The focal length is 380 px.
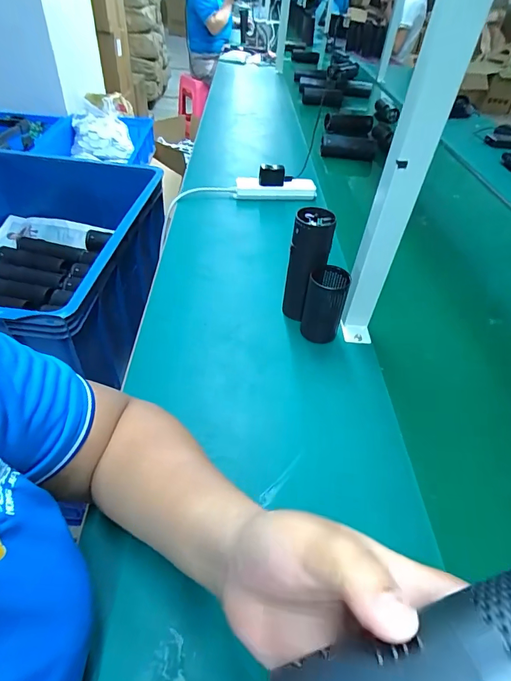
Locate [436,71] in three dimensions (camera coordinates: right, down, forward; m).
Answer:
(0.169, -0.252, 0.360)

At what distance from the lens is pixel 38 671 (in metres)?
0.208

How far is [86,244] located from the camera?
0.985 m

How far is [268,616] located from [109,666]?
0.205 metres

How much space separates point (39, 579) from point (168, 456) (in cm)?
10.4

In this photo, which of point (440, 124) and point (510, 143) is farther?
point (510, 143)

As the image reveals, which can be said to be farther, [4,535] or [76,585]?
[76,585]

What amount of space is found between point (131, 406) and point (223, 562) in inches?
7.68

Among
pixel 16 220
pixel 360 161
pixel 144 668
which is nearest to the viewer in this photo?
pixel 144 668

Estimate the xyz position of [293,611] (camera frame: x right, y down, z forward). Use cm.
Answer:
(1.8, 12.8, 18.2)

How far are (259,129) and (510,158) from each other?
784 millimetres

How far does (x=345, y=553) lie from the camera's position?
5.84 inches

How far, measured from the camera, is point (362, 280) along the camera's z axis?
55.1 centimetres

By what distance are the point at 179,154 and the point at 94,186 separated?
3.879ft

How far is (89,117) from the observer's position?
171.5 cm

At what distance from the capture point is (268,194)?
0.883m

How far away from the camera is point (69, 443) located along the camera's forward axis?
0.936 ft

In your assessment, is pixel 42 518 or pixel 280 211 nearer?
pixel 42 518

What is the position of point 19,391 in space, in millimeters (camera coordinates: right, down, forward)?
(-151, 33, 246)

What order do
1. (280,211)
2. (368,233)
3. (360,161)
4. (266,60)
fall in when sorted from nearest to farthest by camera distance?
1. (368,233)
2. (280,211)
3. (360,161)
4. (266,60)

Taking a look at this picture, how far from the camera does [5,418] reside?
0.767 ft

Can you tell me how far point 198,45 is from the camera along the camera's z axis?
2345 millimetres

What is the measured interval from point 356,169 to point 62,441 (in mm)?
1172
